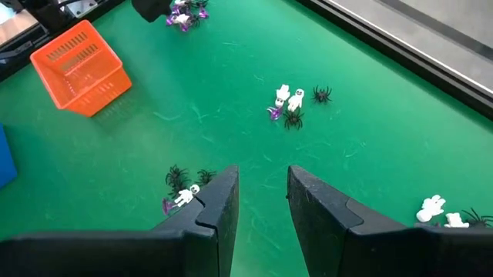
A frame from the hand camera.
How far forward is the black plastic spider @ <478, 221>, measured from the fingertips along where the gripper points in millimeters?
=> ~125mm
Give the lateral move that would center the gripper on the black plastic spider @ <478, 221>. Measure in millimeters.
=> 244mm to the right
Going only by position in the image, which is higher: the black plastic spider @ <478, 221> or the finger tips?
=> the finger tips
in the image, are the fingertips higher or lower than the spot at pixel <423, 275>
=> higher
